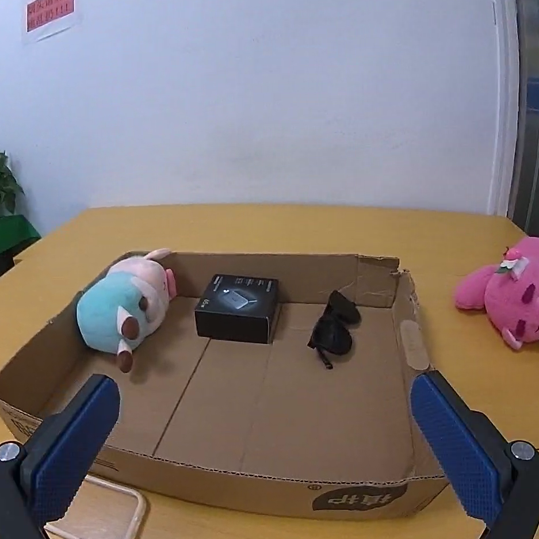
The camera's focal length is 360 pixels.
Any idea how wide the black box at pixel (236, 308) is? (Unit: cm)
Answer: ~10.8 cm
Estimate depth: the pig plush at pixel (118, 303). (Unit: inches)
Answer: ~15.8 in
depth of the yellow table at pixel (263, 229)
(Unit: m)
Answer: ~0.814 m
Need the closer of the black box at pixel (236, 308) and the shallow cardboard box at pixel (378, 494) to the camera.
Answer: the shallow cardboard box
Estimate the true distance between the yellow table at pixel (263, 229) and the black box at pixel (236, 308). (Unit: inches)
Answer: ~15.2 in
